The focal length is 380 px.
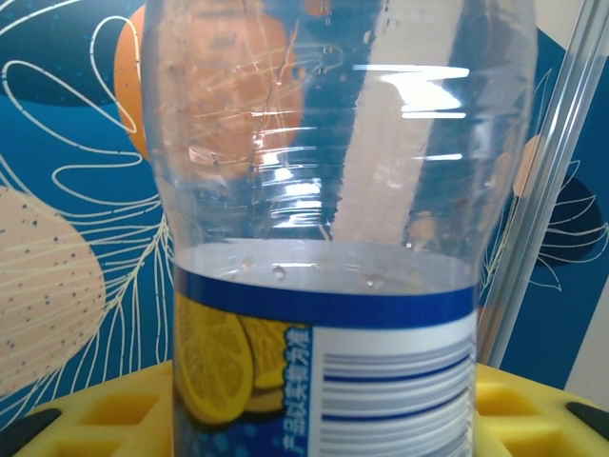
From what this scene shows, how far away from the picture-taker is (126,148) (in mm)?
286

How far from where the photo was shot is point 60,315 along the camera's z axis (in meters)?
0.29

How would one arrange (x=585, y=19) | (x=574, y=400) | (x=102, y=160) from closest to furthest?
(x=574, y=400)
(x=102, y=160)
(x=585, y=19)

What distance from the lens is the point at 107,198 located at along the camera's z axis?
28.7 cm

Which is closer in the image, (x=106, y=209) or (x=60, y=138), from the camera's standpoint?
(x=60, y=138)

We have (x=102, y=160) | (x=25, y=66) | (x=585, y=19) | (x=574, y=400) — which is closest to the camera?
(x=574, y=400)

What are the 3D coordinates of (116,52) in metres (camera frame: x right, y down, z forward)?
(-0.136, -0.126, 0.267)

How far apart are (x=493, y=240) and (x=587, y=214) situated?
136mm

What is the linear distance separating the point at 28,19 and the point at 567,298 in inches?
28.33

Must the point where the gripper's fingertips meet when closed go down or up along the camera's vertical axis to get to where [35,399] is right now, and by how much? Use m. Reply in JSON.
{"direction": "down", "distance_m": 0.103}

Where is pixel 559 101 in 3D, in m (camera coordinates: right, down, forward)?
(0.402, -0.200, 0.586)

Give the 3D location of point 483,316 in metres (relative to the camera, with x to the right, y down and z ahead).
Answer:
(0.313, 0.155, 0.651)

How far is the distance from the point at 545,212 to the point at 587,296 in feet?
0.46

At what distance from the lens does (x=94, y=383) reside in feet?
1.05

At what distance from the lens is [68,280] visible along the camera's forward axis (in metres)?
0.29

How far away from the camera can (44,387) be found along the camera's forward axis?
11.78 inches

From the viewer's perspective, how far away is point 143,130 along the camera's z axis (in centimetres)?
28.8

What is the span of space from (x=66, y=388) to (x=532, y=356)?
2.146ft

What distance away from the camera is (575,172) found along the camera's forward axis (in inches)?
22.80

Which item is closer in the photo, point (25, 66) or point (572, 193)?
point (25, 66)

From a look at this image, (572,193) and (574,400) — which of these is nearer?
(574,400)

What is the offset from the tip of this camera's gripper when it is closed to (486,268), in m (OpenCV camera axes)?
(0.311, 0.036, 0.547)

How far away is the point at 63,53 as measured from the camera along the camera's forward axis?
9.88 inches

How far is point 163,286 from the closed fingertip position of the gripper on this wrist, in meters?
0.27

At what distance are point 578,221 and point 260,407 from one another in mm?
687

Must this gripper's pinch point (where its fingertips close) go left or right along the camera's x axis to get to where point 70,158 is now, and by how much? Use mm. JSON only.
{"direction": "left", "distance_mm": 171}

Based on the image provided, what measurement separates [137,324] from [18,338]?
84 mm
